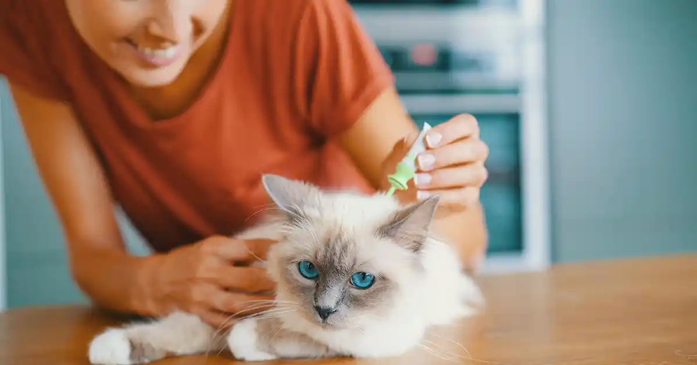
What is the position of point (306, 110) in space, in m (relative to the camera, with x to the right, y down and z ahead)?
(-0.07, -0.11, 0.88)

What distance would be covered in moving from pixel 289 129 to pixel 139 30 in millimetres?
263

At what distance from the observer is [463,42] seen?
3.56ft

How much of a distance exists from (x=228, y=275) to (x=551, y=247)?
0.77m

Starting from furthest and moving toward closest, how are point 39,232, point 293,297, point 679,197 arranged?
point 679,197, point 39,232, point 293,297

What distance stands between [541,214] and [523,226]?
6 centimetres

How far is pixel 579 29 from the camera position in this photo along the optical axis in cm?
123

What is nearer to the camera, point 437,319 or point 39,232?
point 437,319

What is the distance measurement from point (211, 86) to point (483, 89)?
0.50 metres

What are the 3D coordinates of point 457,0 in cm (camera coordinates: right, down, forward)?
(22, -36, 112)

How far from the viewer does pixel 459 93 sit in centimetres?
104

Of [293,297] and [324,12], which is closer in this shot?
[293,297]

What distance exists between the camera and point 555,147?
1.21m

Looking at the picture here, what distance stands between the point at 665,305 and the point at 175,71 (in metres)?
0.82

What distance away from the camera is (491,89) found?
1.07m

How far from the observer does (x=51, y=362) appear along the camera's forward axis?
66 cm

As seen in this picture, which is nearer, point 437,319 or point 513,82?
point 437,319

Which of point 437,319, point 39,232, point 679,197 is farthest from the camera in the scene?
point 679,197

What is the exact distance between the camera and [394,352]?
2.16ft

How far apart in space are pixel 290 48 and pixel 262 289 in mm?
374

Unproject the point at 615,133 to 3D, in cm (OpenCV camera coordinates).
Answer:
(58, -11, 121)

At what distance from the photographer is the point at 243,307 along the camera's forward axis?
683 millimetres

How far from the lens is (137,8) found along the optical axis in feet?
2.33
